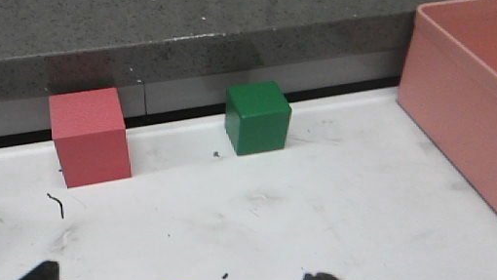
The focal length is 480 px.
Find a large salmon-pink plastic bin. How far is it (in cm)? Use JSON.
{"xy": [452, 76], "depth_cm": 41.8}
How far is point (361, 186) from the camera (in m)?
0.432
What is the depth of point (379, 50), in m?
0.488
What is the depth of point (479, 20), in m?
0.470
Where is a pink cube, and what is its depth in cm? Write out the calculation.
Position in the image: (89, 137)
Edge pixels: (83, 92), (96, 183)
Apparent size = sqrt((96 - 83)**2 + (183 - 92)**2) = 92 px
Physical size ~ 8.1 cm
Depth = focal length * physical size / apparent size = 480 * 8.1 / 92 = 42.3 cm
